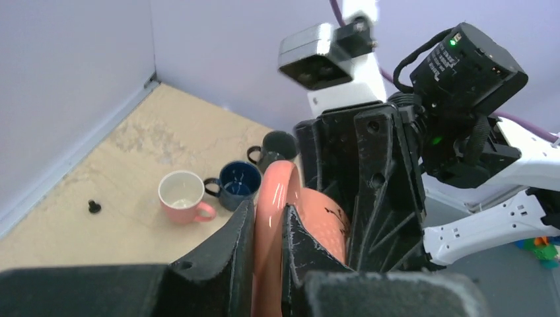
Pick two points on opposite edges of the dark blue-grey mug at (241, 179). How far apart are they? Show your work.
Physical size ~ 10.6 cm
Edge pixels: (217, 197), (256, 169)
Apparent size = sqrt((256 - 217)**2 + (197 - 169)**2) = 48 px
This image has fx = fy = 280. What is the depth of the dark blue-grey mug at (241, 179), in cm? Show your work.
Depth = focal length * physical size / apparent size = 280 * 10.6 / 48 = 61.8 cm
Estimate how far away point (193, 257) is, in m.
0.08
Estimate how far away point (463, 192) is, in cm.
80.7
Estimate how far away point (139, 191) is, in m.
0.61
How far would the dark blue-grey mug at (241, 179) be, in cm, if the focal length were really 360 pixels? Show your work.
Depth = focal length * physical size / apparent size = 360 * 10.6 / 48 = 79.5 cm
